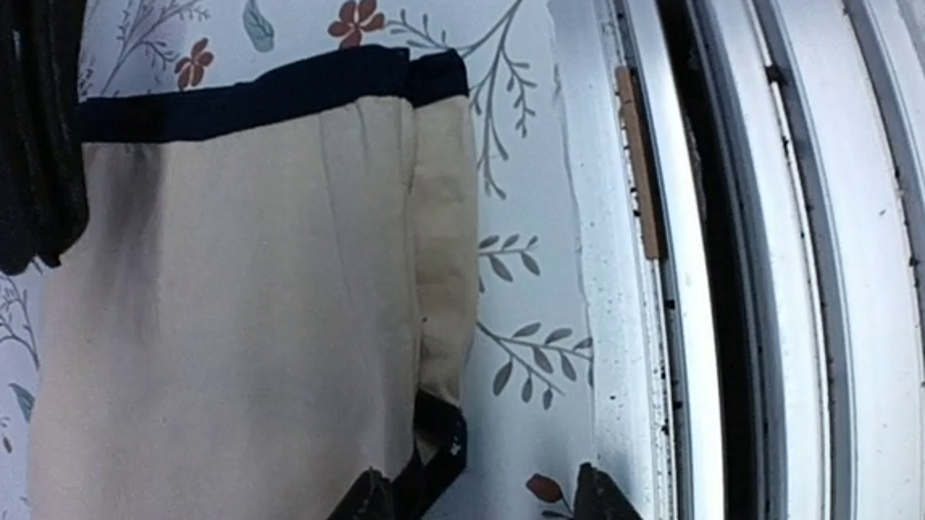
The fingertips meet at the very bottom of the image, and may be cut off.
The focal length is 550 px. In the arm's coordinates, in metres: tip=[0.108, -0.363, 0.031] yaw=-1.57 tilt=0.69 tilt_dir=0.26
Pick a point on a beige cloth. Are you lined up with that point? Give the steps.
Beige cloth: pixel (259, 281)
Where the gripper would land, going straight down: (509, 464)
Gap right in the picture ≈ -0.066 m
Gap up in the picture ≈ 0.044 m
Picture right, in the arm's axes = (cos(yaw), sin(yaw)) = (cos(-1.57), sin(-1.57)) = (0.001, -1.000)
Picture up, in the arm's axes = (-sin(yaw), cos(yaw)) = (1.000, 0.001)
Move = gap right × picture right + gap up × picture up = -0.066 × (0.001, -1.000) + 0.044 × (1.000, 0.001) = (0.044, 0.066) m
Target = tip + move = (0.108, -0.363) + (0.044, 0.066) = (0.152, -0.297) m
Distance to move = √(0.044² + 0.066²) = 0.079 m
Lined up (within 0.02 m)? 0.079 ≥ 0.02, so no
